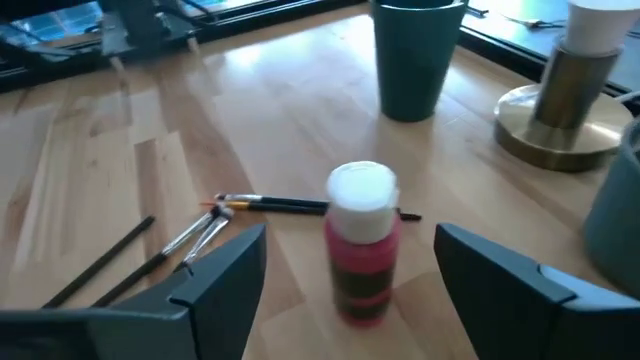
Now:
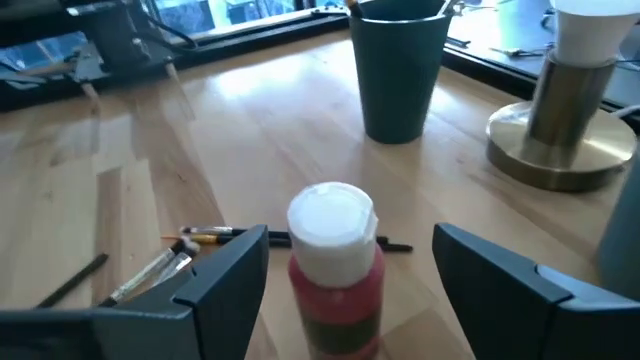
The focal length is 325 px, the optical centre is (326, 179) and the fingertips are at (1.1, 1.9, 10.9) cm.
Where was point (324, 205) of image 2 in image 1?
[356, 178]
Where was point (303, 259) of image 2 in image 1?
[336, 219]
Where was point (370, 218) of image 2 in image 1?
[393, 191]
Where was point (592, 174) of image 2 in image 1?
[590, 155]
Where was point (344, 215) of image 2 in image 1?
[372, 187]
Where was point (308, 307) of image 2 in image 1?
[337, 257]
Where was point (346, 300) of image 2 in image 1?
[368, 254]
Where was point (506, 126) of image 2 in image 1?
[514, 108]
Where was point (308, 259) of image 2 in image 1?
[340, 219]
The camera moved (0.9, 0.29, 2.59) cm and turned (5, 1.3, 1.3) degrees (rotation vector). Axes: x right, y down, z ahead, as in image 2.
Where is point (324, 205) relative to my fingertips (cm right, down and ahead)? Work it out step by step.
Same point in image 1: (356, 178)
Lens distortion: small
Corrected for the turn = (356, 178) rotated by (-5, -1.3, -1.3) degrees = (349, 206)
Parallax in x = 349 - 324 = 25 px
Pixels from centre = 349 - 326 = 23 px
Depth = (focal length * move right - pixels from centre * move ahead) / parallax = (325 * 0.9 - 23 * 2.59) / 25 = (292.5 - 59.57) / 25 = 232.93 / 25 = 9.3 cm
Right of the camera = (x - centre x) * depth / focal length = (324 - 326) * 9.3 / 325 = -0.1 cm
Down from the camera = (y - centre y) * depth / focal length = (205 - 179) * 9.3 / 325 = 0.7 cm
From the fingertips = (right, down, depth) - fingertips = (-0.1, 0.7, 9.3) - (1.1, 1.9, 10.9) = (-1.2, -1.2, -1.6) cm
Would the fingertips close on that exact spot? maybe
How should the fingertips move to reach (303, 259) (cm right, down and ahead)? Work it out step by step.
Same point in image 1: (336, 219)
Lens distortion: small
Corrected for the turn = (336, 219) rotated by (-5, -1.3, -1.3) degrees = (330, 248)
Parallax in x = 330 - 303 = 27 px
Pixels from centre = 330 - 326 = 4 px
Depth = (focal length * move right - pixels from centre * move ahead) / parallax = (325 * 0.9 - 4 * 2.59) / 27 = (292.5 - 10.36) / 27 = 282.14 / 27 = 10.4 cm
Right of the camera = (x - centre x) * depth / focal length = (303 - 326) * 10.4 / 325 = -0.7 cm
Down from the camera = (y - centre y) * depth / focal length = (259 - 179) * 10.4 / 325 = 2.6 cm
From the fingertips = (right, down, depth) - fingertips = (-0.7, 2.6, 10.4) - (1.1, 1.9, 10.9) = (-1.8, 0.7, -0.5) cm
Would the fingertips close on that exact spot? yes
